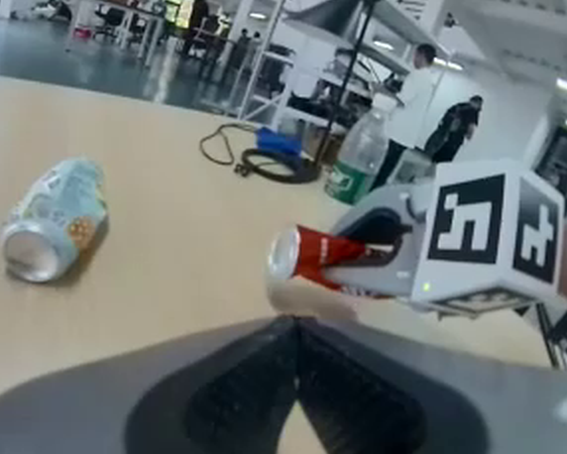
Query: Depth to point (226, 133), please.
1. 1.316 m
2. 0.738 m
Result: 2. 0.738 m
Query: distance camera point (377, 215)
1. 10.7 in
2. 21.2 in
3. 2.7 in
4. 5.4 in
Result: 1. 10.7 in
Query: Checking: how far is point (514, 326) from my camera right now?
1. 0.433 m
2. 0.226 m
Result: 1. 0.433 m
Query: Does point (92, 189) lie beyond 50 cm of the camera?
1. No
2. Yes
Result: 1. No
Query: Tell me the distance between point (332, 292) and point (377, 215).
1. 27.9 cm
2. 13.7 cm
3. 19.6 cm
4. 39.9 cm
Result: 2. 13.7 cm
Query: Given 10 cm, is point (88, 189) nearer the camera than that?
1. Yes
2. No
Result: 2. No
